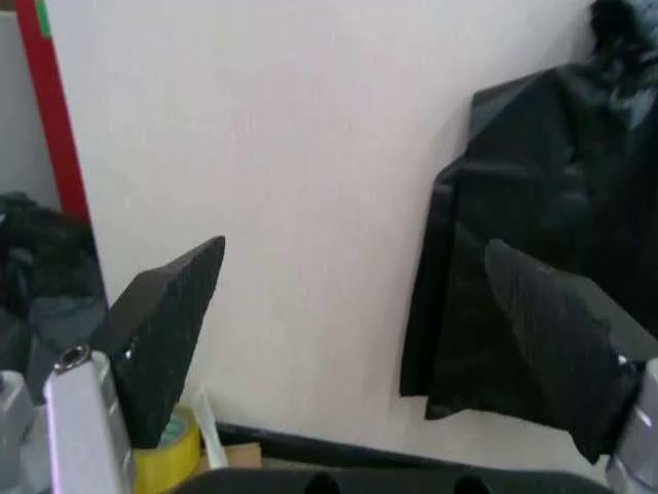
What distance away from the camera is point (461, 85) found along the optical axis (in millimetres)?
353

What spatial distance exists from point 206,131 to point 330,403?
1.215 ft

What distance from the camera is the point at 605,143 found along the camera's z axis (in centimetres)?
32.4

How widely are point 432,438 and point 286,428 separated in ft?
0.834

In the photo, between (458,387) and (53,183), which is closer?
(458,387)

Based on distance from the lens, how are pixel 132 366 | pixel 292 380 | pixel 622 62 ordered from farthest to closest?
pixel 292 380
pixel 622 62
pixel 132 366

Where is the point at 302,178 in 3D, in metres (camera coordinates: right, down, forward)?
(-0.031, -0.066, 0.404)

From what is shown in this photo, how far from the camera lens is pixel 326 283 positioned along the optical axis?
46.1cm

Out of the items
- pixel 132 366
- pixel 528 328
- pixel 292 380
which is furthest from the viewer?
pixel 292 380

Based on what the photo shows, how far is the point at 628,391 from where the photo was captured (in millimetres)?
72

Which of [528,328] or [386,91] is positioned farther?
[386,91]

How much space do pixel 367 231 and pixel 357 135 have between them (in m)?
0.093

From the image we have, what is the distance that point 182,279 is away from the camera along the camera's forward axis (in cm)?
9.6

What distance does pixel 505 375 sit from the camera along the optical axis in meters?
0.435

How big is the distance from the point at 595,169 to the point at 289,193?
0.329 m

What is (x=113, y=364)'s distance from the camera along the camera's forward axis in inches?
2.81

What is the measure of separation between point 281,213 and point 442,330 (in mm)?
232

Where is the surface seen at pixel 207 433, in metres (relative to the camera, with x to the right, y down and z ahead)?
(-0.189, 0.213, 0.512)

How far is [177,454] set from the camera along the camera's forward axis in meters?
0.493

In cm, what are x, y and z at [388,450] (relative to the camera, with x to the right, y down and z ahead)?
(10.6, 26.5, 58.9)

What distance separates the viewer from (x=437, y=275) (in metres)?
0.406

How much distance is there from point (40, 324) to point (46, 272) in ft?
0.218
